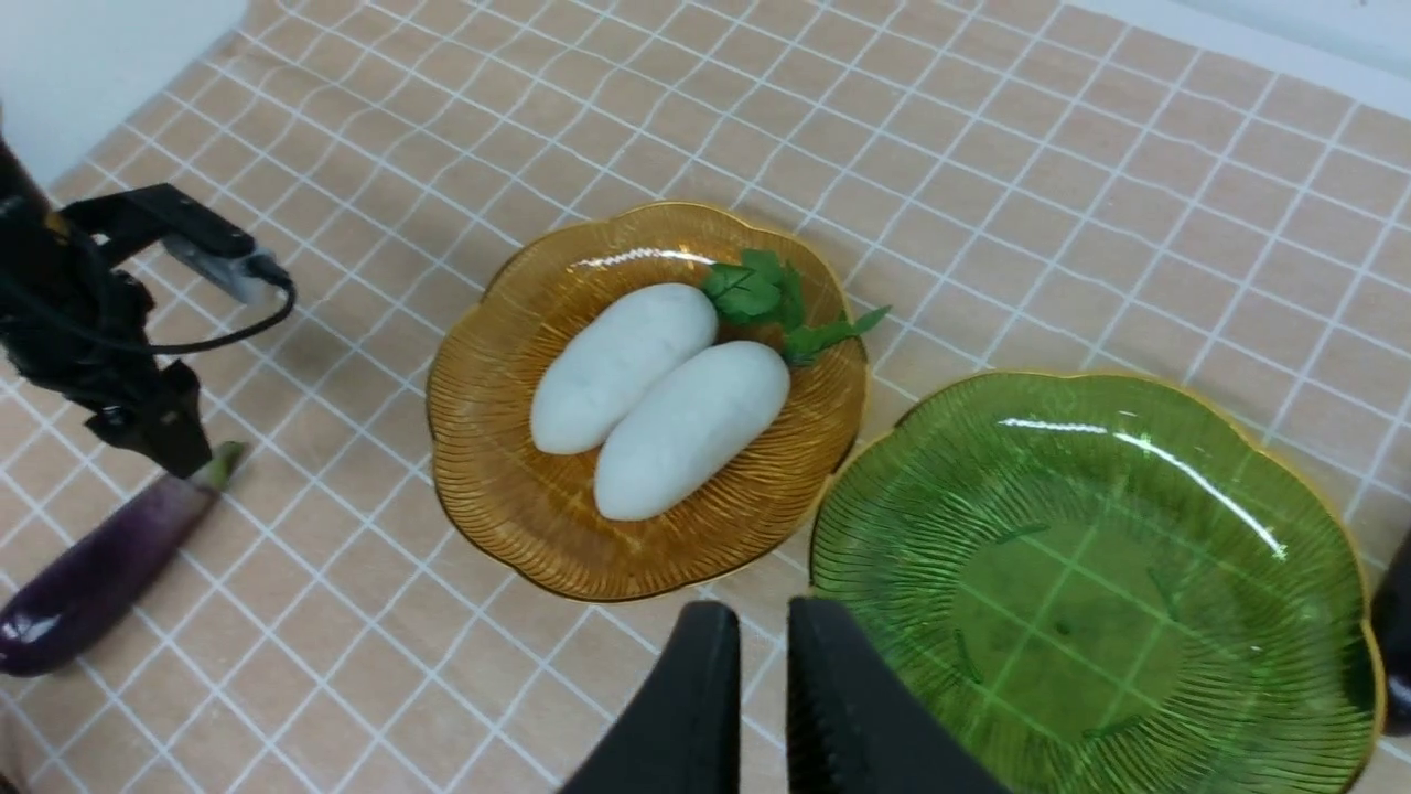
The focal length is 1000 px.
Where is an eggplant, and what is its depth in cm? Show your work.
Position in the image: (71, 604)
Opposite edges: (95, 528), (147, 587)
Size in pixels = √((147 - 95)² + (587 - 528)²) = 79 px
Actual size ≈ 3.7 cm
Depth = focal length · actual size / size in pixels = 1000 · 3.7 / 79 = 46.8 cm
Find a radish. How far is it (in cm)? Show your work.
Position in the image: (654, 329)
Opposite edges: (533, 440), (698, 289)
Size in pixels = √((698 - 533)² + (440 - 289)²) = 224 px
Actual size ≈ 11.2 cm
Depth = focal length · actual size / size in pixels = 1000 · 11.2 / 224 = 50.0 cm
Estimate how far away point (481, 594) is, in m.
0.485
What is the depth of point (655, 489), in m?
0.455
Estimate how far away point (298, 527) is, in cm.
51.4
